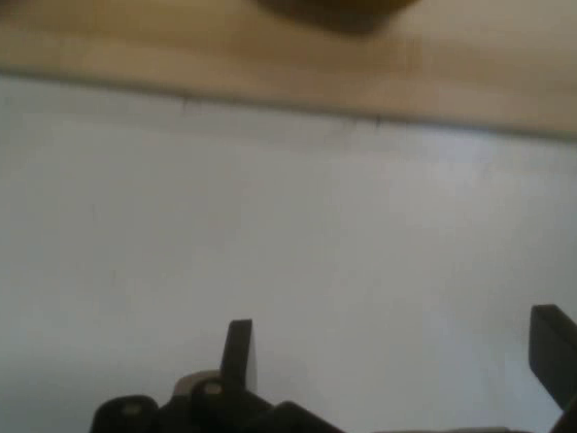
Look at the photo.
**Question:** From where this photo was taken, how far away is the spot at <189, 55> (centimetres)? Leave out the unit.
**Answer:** 36.0

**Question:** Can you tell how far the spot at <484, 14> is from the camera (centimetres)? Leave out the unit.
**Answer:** 37.6

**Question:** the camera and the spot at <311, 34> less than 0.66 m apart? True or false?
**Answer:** true

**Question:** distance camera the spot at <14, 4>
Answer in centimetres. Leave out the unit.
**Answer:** 35.6

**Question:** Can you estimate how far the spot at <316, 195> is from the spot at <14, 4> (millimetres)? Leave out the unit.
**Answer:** 203

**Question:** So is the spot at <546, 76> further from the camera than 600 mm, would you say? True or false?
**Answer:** false

